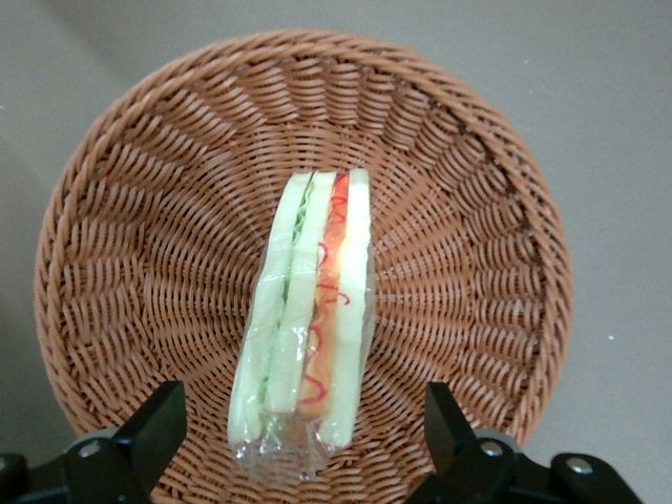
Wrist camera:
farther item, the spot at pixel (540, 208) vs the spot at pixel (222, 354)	the spot at pixel (222, 354)
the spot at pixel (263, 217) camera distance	0.256 m
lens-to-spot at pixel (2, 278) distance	0.274 m
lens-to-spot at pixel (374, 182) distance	0.253 m
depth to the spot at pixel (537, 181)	0.211 m
